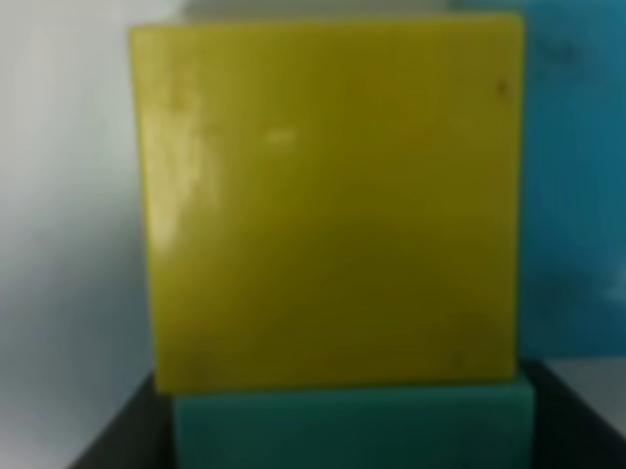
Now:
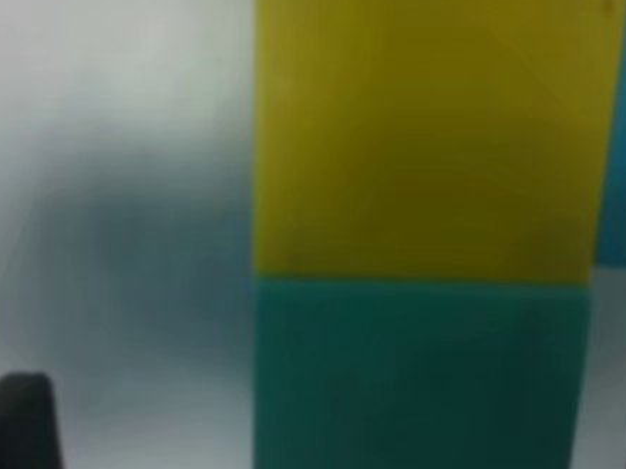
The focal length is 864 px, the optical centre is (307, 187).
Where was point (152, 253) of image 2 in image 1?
[61, 347]
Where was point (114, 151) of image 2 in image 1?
[3, 245]
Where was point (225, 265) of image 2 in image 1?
[139, 348]
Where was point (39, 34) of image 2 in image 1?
out of view
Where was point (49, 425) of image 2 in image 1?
on the gripper
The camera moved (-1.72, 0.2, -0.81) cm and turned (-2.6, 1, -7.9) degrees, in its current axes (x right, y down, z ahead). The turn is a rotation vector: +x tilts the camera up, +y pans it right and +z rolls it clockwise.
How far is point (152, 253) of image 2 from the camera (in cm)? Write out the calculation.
In image 1: (61, 347)
Lens distortion: small
Corrected for the turn = (61, 347) rotated by (2.6, -1, 7.9) degrees = (29, 271)
Parallax in x = 29 - 152 = -123 px
Pixels from centre = 29 - 307 = -278 px
Depth = (focal length * move right - pixels from centre * move ahead) / parallax = (864 * (-1.72) - (-278) * (-0.81)) / (-123) = (-1486.08 - 225.18) / (-123) = -1711.26 / (-123) = 13.9 cm
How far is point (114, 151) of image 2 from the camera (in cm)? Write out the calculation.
In image 1: (3, 245)
Lens distortion: small
Corrected for the turn = (3, 245) rotated by (2.6, -1, 7.9) degrees = (-16, 163)
Parallax in x = -16 - 114 = -130 px
Pixels from centre = -16 - 307 = -323 px
Depth = (focal length * move right - pixels from centre * move ahead) / parallax = (864 * (-1.72) - (-323) * (-0.81)) / (-130) = (-1486.08 - 261.63) / (-130) = -1747.71 / (-130) = 13.4 cm
